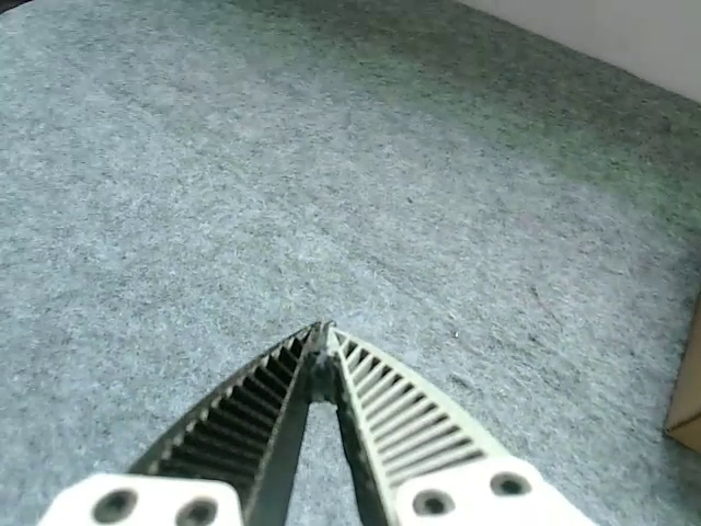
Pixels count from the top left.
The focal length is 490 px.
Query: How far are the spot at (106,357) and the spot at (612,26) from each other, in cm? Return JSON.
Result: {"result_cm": 42.6}
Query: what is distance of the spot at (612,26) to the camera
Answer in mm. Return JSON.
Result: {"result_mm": 392}
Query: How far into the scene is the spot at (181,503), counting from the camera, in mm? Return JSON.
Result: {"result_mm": 73}
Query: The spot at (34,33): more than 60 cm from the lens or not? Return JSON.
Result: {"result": false}
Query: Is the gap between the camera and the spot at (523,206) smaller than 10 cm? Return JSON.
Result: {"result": false}
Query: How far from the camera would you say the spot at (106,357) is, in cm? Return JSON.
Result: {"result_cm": 21.5}
